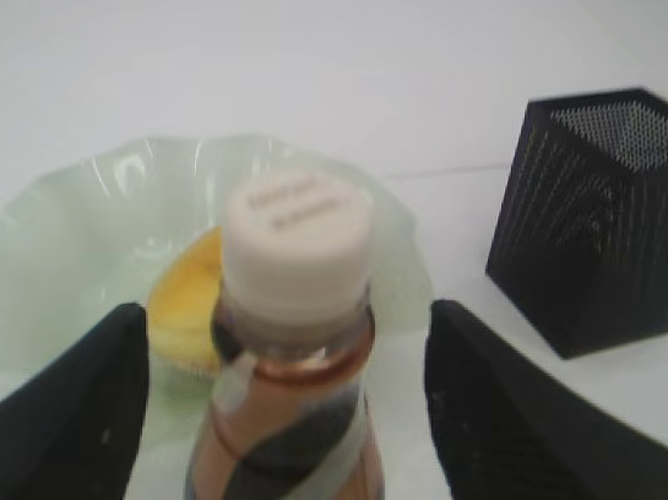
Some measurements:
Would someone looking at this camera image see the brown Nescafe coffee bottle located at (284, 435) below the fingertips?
yes
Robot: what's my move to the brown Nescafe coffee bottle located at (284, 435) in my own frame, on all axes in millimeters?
left: 1 mm; down: 14 mm; back: 9 mm
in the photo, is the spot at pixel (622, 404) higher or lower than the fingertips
lower
